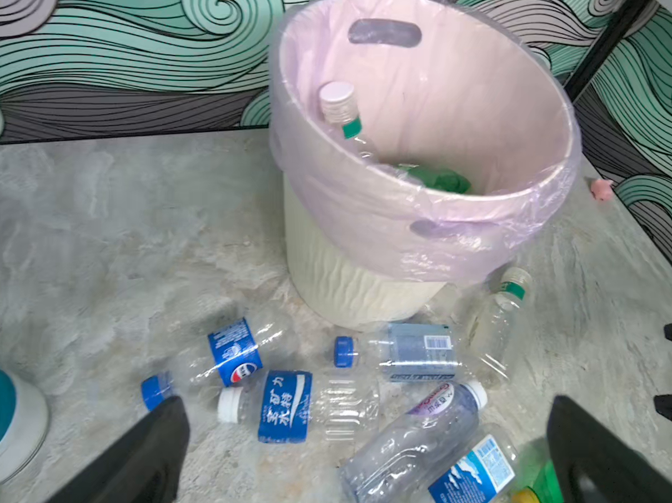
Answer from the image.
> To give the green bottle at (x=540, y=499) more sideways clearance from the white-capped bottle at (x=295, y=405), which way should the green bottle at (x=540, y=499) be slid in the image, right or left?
right
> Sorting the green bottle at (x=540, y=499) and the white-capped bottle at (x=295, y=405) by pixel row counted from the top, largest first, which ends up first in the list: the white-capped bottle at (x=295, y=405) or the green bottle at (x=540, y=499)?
the green bottle
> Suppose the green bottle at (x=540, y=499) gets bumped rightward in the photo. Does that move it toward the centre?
no
